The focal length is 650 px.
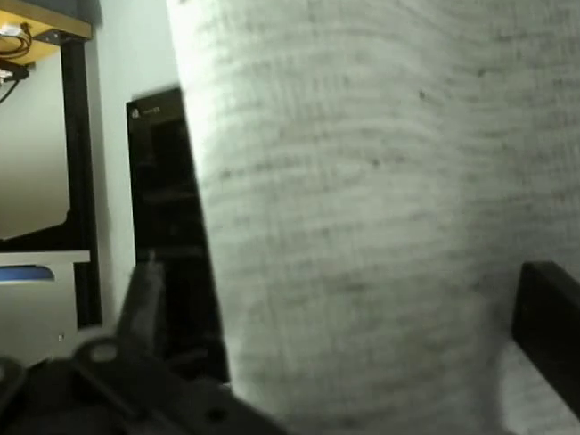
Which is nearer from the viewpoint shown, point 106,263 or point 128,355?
point 128,355

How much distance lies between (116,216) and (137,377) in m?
1.791

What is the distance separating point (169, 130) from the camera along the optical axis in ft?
5.724

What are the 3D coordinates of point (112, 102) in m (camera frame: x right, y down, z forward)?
(-0.526, -0.343, 1.888)

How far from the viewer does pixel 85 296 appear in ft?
5.904

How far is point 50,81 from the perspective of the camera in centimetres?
194.5

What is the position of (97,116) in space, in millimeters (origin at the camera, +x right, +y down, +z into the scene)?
(-577, -304, 1903)

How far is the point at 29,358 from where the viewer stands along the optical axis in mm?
1907

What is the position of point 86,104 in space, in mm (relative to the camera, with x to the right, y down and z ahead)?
(-610, -339, 1902)

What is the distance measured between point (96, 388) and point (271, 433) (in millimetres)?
33

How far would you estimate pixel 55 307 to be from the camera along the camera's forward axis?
186.5cm

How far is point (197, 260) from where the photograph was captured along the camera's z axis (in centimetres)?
166.1

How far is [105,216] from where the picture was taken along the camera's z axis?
1.852m

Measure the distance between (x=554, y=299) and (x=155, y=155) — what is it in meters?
1.679

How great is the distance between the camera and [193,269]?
1.666 m

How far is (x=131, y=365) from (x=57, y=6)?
195.0 cm

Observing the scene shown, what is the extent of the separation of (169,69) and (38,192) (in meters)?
0.571

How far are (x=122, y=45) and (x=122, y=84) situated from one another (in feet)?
0.389

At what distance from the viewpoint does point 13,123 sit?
2.018 meters
